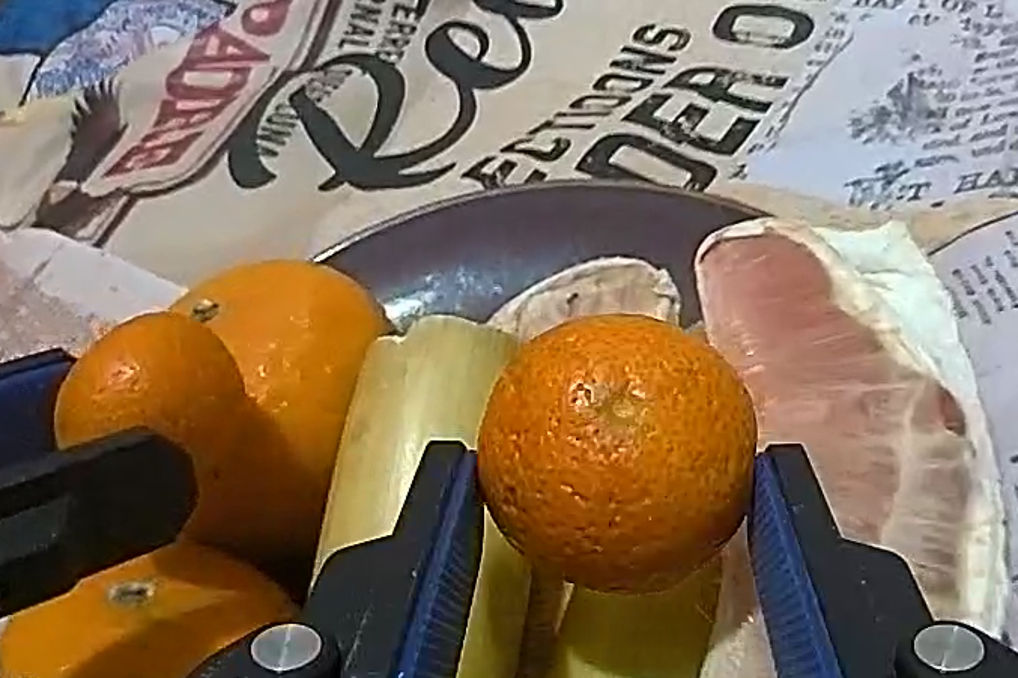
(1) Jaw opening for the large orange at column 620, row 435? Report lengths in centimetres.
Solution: Looks like 3.5 centimeters.
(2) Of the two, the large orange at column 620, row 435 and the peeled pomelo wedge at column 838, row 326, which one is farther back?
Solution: The peeled pomelo wedge, by depth.
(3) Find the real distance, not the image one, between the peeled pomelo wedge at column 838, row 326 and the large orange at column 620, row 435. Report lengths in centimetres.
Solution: The distance is about 6.4 centimeters.
